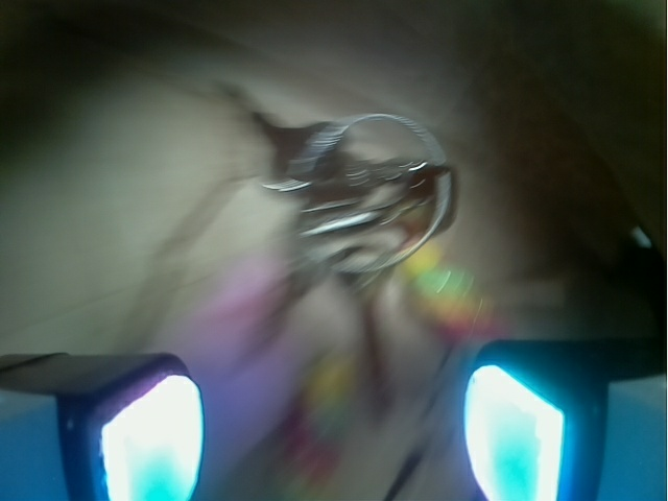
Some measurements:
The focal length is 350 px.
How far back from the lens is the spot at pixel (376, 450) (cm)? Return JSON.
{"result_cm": 11.8}
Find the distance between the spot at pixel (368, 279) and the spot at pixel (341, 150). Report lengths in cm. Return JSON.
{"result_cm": 4.8}
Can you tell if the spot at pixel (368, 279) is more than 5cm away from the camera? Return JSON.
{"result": true}
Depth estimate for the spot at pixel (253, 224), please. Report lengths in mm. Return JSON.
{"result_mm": 122}
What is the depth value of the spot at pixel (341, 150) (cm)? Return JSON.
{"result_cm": 12.7}
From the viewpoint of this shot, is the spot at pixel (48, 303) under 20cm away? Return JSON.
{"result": true}
